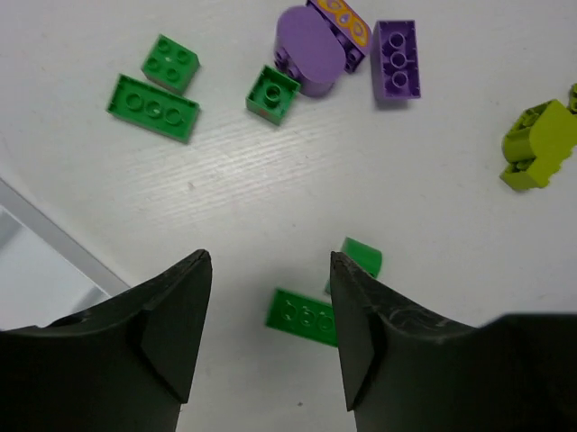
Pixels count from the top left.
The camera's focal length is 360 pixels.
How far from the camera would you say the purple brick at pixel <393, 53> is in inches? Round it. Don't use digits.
Eleven inches.

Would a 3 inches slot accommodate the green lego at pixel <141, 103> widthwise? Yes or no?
Yes.

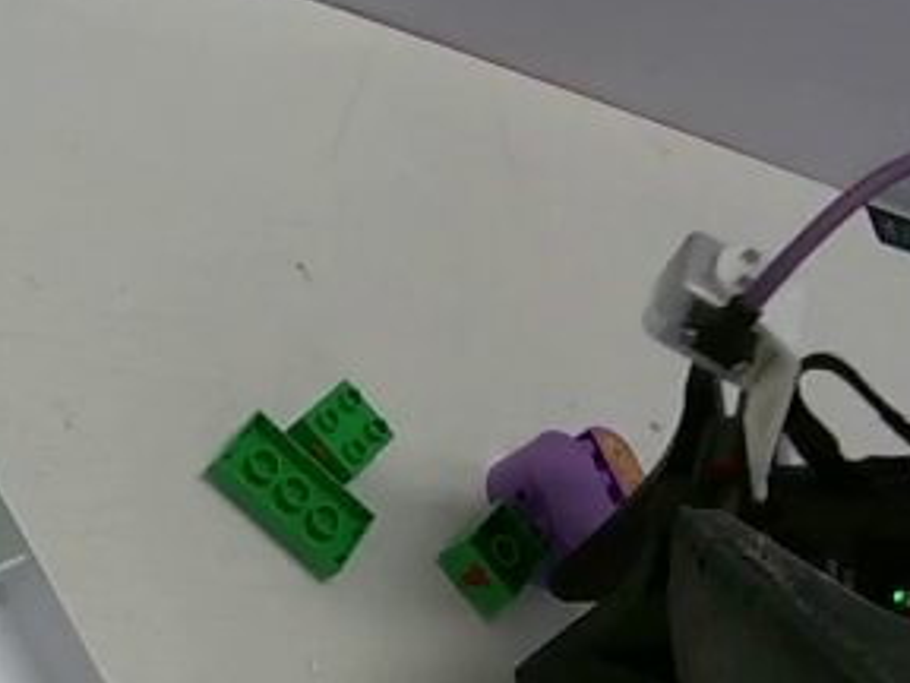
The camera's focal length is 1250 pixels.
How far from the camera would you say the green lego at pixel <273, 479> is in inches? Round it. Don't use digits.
Nineteen inches.

